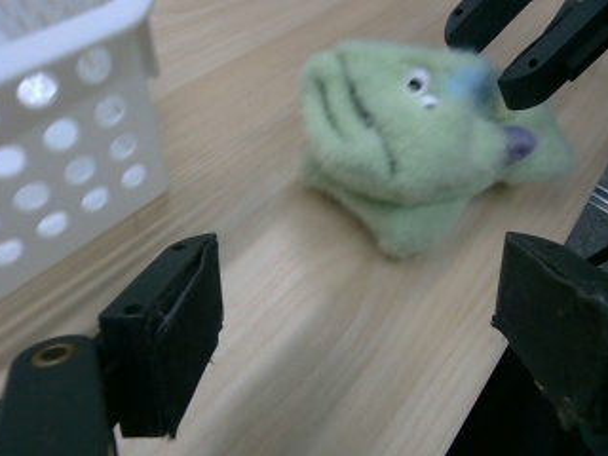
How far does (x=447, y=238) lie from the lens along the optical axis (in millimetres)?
172

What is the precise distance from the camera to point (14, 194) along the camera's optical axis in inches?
4.68

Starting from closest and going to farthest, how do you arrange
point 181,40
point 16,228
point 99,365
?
point 99,365 → point 16,228 → point 181,40

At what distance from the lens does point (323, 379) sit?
0.449 feet

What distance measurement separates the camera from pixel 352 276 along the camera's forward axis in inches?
6.25

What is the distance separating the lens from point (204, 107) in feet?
0.668

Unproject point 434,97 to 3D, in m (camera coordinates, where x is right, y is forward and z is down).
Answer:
(0.046, 0.142, -0.046)

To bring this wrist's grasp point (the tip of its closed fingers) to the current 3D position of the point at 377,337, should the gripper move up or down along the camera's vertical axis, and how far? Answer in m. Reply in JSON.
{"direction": "down", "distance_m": 0.032}

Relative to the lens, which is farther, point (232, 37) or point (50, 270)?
point (232, 37)

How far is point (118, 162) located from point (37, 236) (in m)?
0.034

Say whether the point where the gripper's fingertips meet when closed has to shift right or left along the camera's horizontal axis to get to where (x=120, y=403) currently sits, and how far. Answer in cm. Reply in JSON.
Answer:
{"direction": "left", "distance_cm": 4.6}

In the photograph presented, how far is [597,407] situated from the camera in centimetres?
6.2

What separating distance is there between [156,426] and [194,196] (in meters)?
0.116

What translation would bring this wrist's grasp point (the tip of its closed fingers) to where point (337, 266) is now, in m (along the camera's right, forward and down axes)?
(-0.003, 0.048, 0.008)

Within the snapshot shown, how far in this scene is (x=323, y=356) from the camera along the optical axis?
0.463ft

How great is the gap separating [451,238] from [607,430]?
0.378 ft

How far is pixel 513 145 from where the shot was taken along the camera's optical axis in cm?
15.4

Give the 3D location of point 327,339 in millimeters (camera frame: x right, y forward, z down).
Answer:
(9, 144, 39)

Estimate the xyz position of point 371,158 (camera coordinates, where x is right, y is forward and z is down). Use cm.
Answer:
(2.3, 14.1, -2.4)

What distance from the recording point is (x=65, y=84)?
4.24 inches

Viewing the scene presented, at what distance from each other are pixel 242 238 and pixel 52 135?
72 millimetres

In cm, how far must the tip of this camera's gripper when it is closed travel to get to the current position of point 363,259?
5.2

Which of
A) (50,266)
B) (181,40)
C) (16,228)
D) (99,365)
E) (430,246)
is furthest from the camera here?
(181,40)

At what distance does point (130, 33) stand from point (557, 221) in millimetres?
184

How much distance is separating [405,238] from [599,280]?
8.6 centimetres

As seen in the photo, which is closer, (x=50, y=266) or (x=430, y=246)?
(x=50, y=266)

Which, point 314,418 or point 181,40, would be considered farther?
point 181,40
